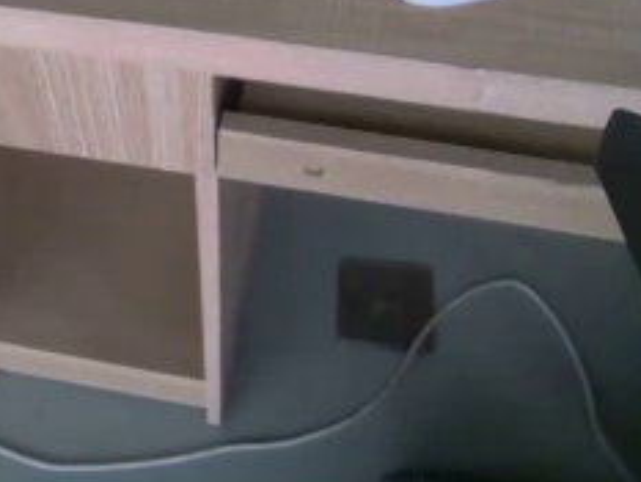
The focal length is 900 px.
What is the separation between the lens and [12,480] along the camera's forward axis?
3.189ft

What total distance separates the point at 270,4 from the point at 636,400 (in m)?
0.836

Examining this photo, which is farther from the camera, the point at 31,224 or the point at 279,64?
the point at 31,224

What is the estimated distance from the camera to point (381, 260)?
1142mm

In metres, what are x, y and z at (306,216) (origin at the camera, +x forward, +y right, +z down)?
(1.158, -0.023, -0.032)

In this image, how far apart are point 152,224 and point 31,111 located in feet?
1.683

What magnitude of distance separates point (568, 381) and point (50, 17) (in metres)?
0.850

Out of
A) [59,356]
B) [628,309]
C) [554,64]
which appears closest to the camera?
[554,64]

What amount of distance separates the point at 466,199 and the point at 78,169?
602 mm

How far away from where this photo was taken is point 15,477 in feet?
3.195

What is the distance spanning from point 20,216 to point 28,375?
0.634 feet

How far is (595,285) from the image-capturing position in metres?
1.157

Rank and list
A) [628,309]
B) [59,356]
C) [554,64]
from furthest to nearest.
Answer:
[628,309] → [59,356] → [554,64]

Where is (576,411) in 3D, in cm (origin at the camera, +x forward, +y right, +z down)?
(108.3, 27.9, 19.0)

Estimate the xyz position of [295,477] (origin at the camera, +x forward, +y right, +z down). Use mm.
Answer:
(1013, -33, 260)

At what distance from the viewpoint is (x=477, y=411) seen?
1.069 meters

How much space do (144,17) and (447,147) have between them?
0.616 ft

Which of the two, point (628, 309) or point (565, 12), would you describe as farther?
point (628, 309)

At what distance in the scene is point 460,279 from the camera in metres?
1.140

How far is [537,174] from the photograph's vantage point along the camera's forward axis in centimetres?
50.4

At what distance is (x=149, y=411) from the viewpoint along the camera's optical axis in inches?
40.34

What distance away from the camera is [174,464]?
100.1 cm

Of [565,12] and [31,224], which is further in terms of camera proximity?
[31,224]
